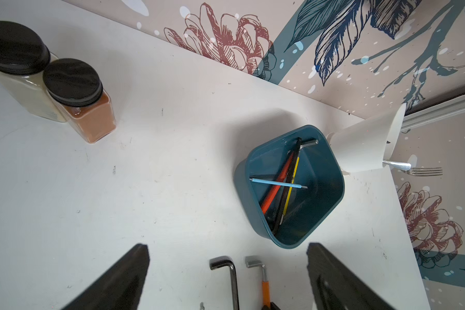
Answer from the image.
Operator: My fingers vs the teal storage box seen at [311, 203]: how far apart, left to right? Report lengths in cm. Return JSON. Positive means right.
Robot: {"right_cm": 18.5}
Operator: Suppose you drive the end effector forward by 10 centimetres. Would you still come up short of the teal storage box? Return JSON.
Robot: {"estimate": true}
